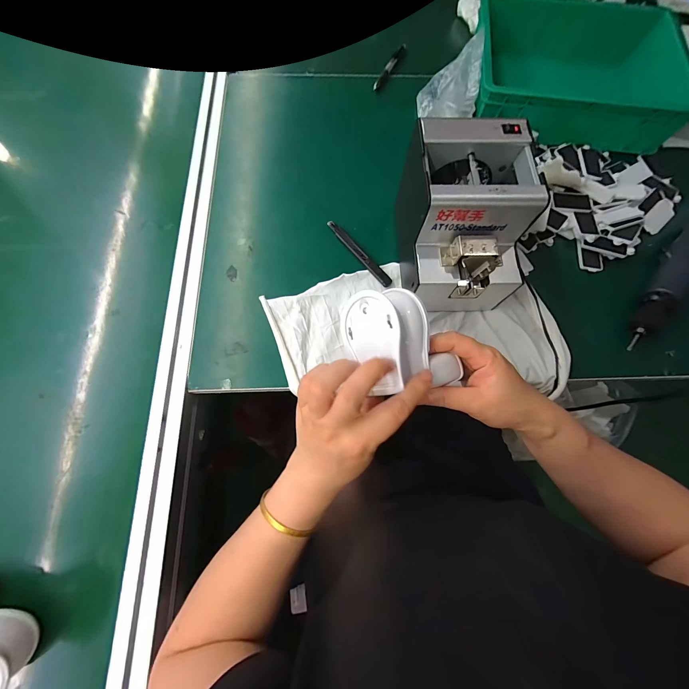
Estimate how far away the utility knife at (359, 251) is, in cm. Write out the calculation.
Opposite edges: (328, 221), (391, 286)
Real size across the view ≈ 13.5 cm
Size in pixels = √((391 − 328)² + (286 − 221)²) = 91 px
Focal length ≈ 290 px
Distance from the camera = focal length × real size ÷ size in pixels = 290 × 13.5 ÷ 91 = 43.0 cm
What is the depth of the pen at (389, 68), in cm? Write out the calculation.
Opposite edges: (404, 45), (374, 91)
Real size across the view ≈ 10.8 cm
Size in pixels = √((404 − 374)² + (91 − 45)²) = 55 px
Distance from the camera = focal length × real size ÷ size in pixels = 290 × 10.8 ÷ 55 = 56.9 cm
